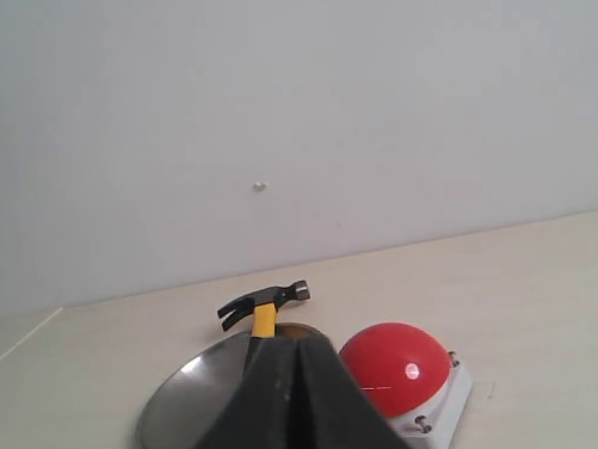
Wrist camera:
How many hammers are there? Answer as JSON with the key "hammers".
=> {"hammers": 1}
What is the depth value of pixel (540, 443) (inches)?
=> 15 inches
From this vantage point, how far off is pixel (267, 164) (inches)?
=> 29 inches
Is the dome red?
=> Yes, it's red.
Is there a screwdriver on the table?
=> No, there's no screwdriver in view.
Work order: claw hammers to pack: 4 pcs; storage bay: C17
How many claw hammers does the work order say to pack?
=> 4 pcs
